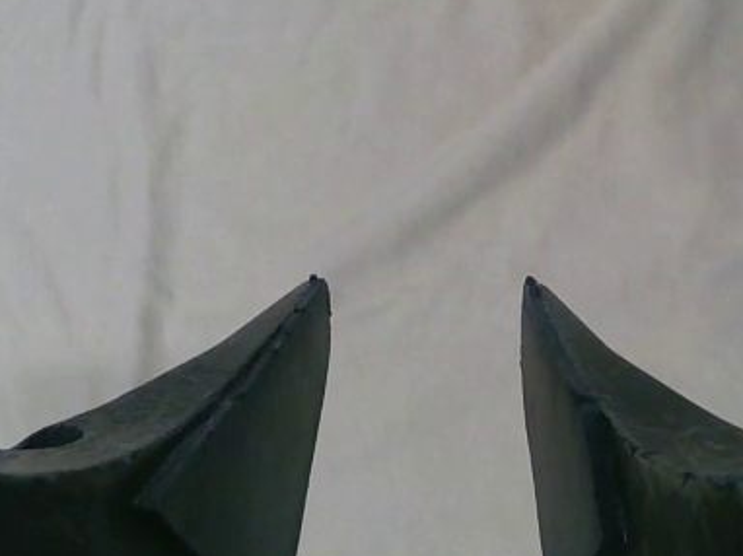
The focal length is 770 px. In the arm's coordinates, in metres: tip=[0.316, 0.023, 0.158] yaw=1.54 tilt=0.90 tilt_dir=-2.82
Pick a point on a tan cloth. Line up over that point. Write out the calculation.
Tan cloth: at (660, 28)
Where the gripper would land: (599, 236)
Offset right in the image ≈ 0.021 m
Offset up in the image ≈ 0.075 m
Image right, in the arm's axes = (cos(yaw), sin(yaw)) = (cos(1.54), sin(1.54)) = (0.031, 1.000)
Image up, in the arm's axes = (-sin(yaw), cos(yaw)) = (-1.000, 0.031)
Move = offset right · image right + offset up · image up = 0.021 · (0.031, 1.000) + 0.075 · (-1.000, 0.031) = (-0.074, 0.023) m
Goal = tip + move = (0.316, 0.023) + (-0.074, 0.023) = (0.242, 0.046) m
Length of the move = √((-0.074)² + 0.023²) = 0.077 m
Lined up to begin with (within 0.02 m)? 0.077 ≥ 0.02, so no
